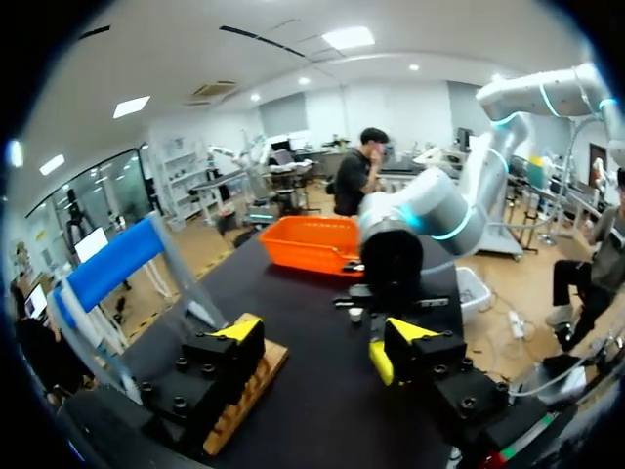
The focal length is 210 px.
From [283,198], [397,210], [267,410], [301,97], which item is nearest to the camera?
[267,410]

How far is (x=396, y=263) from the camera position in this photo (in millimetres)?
222

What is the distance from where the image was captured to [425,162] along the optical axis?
1.72 meters

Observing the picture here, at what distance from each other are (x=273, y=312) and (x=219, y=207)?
3.02 metres

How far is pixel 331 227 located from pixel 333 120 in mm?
5189

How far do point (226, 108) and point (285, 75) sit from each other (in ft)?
7.76

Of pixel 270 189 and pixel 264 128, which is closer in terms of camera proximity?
pixel 270 189

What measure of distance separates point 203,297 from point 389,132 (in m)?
5.14

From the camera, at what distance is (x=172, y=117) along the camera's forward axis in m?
3.07

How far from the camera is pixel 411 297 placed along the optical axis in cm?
22.3

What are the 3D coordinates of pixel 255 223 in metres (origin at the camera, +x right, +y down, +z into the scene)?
(-0.960, -0.306, 2.845)

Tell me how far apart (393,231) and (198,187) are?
360.1 cm

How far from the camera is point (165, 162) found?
10.399ft

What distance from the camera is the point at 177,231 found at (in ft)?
11.09

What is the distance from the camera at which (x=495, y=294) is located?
46.37 inches

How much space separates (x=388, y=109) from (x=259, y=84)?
2.96m

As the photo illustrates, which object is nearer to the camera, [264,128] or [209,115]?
[209,115]

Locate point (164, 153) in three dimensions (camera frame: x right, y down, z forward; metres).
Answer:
(-3.417, -1.964, 3.187)

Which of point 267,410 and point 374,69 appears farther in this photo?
point 374,69

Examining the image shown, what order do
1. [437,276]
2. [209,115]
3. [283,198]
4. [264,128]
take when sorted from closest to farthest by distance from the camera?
[437,276] < [283,198] < [209,115] < [264,128]

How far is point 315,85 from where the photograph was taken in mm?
4054

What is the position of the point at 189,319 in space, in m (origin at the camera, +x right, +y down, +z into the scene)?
(-0.328, 0.186, 0.413)

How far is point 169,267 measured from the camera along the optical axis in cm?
36.1
